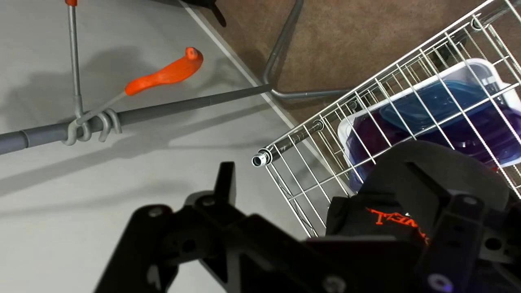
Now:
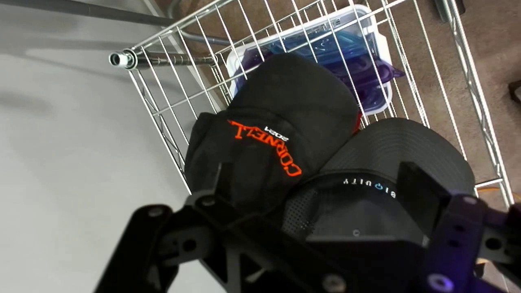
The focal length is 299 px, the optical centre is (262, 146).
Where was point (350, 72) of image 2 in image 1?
[475, 127]
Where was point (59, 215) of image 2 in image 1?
[210, 281]
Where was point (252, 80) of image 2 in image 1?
[382, 167]
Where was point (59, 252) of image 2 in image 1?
out of view
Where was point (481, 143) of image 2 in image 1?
out of view
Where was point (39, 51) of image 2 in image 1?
[177, 140]
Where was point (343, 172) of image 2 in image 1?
hidden
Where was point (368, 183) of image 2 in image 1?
out of view
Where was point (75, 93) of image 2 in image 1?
[205, 169]
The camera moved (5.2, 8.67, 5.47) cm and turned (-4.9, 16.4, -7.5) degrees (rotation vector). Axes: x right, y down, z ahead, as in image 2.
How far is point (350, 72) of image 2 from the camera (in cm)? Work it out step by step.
Match in image 1: (475, 127)
Lens distortion: small
Without the rotation = (475, 127) rotated by (4.9, -16.4, 7.5) degrees = (368, 125)
Parallax in y = 125 - 72 = 53 px
Pixels from centre = 125 - 146 = -21 px
Depth = (focal length * move down - pixels from centre * move ahead) / parallax = (299 * 8.67 - (-21) * 5.47) / 53 = (2592.33 - (-114.87)) / 53 = 2707.2 / 53 = 51.1 cm
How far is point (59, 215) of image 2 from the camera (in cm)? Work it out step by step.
Match in image 1: (210, 281)
Lens distortion: small
Without the rotation = (210, 281) rotated by (4.9, -16.4, 7.5) degrees = (101, 249)
Parallax in x = 101 - 59 = 42 px
Pixels from centre = 101 - 262 = -161 px
Depth = (focal length * move right - pixels from centre * move ahead) / parallax = (299 * 5.2 - (-161) * 5.47) / 42 = (1554.8 - (-880.67)) / 42 = 2435.47 / 42 = 58.0 cm
